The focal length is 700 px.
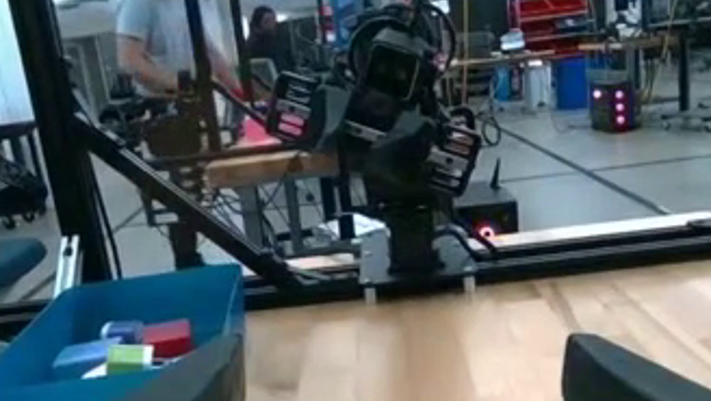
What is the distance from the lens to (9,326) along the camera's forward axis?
79.1cm

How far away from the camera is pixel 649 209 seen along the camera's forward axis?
3.898 metres

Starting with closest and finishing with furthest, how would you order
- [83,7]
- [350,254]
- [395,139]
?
1. [395,139]
2. [350,254]
3. [83,7]

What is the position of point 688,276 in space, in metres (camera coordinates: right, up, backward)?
(0.338, -0.077, -0.714)

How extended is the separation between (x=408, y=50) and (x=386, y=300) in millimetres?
278

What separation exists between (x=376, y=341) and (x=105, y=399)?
25.7 centimetres

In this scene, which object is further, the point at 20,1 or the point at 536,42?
the point at 536,42

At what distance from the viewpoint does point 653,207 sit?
3900 millimetres

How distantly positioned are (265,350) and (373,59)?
285 millimetres

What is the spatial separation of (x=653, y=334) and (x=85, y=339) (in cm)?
53.3

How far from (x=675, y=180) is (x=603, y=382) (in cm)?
476.4

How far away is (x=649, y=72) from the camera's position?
632.8 cm

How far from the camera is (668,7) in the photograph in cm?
595.1

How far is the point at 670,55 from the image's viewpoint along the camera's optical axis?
20.699 ft

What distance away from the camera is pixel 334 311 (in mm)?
743

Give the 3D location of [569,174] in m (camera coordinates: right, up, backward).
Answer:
(1.489, 0.178, -4.954)

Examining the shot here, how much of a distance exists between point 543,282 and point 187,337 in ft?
1.216

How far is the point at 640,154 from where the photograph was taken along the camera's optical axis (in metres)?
5.130

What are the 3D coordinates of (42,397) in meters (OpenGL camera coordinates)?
(-0.218, -0.137, -0.478)

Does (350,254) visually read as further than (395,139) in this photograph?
Yes

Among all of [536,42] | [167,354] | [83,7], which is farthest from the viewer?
[536,42]

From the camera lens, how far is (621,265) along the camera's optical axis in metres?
0.766

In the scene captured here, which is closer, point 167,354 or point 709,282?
point 167,354
